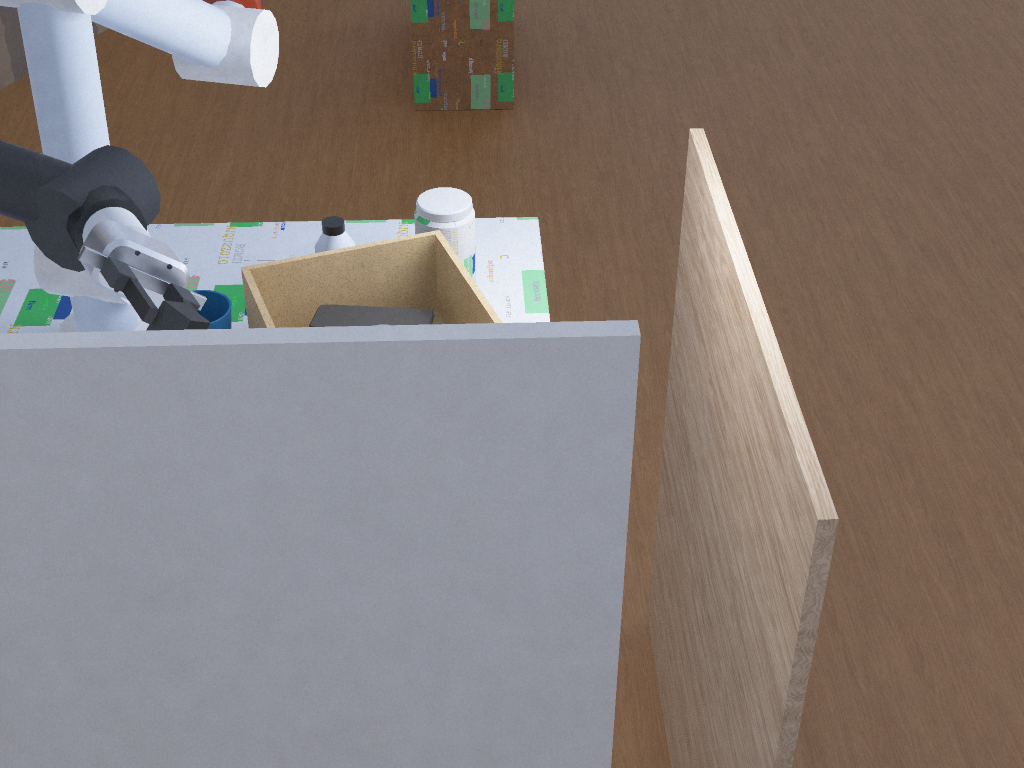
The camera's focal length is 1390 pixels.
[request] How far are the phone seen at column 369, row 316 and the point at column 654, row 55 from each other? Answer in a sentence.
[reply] As the crow flies, the phone seen at column 369, row 316 to the point at column 654, row 55 is 3.27 metres.
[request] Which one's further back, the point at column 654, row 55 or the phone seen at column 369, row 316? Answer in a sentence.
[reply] Depth comparison of the point at column 654, row 55 and the phone seen at column 369, row 316: the farther is the point at column 654, row 55.
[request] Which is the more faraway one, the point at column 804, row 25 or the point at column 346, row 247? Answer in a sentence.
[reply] Comparing the point at column 804, row 25 with the point at column 346, row 247, the object at greater depth is the point at column 804, row 25.
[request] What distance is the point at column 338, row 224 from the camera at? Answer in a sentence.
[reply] From where the picture was taken, the point at column 338, row 224 is about 1.81 metres away.
